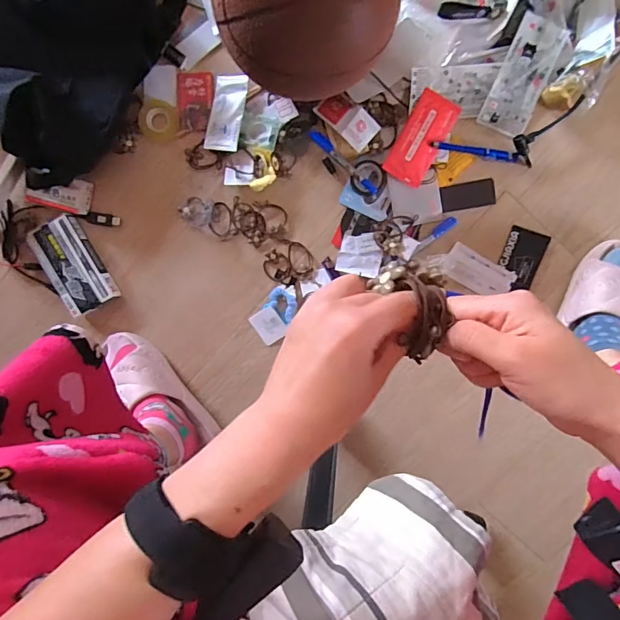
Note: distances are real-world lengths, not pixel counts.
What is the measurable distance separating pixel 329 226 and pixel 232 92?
9.88 inches

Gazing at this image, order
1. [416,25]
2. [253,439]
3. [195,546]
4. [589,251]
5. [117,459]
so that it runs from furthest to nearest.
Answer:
[589,251], [416,25], [117,459], [253,439], [195,546]

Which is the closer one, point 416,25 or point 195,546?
point 195,546

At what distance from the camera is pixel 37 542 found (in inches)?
10.51

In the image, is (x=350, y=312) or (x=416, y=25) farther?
(x=416, y=25)

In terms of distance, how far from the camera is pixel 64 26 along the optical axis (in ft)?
1.923

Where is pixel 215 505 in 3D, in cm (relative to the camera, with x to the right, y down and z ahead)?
(-4.9, 10.1, 22.9)

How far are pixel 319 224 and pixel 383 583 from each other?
1.613ft

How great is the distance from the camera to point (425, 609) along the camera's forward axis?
15.00 inches

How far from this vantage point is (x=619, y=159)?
69.0cm

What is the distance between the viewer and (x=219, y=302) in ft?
2.381

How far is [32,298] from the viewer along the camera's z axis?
0.724 meters

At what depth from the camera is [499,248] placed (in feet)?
2.317

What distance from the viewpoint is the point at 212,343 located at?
2.416 feet

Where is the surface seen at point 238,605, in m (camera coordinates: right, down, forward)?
(-0.043, 0.176, 0.263)

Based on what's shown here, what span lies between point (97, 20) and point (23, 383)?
1.666 feet

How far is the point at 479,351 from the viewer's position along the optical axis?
256 mm

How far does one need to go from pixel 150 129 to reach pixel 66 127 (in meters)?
0.114

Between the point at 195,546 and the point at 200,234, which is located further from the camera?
the point at 200,234

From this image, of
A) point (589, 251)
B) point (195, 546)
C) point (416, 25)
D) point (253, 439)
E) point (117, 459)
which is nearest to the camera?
point (195, 546)

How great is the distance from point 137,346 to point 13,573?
467 mm

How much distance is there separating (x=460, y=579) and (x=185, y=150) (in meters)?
0.655

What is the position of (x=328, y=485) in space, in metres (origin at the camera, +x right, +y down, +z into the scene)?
(0.027, 0.258, 0.651)
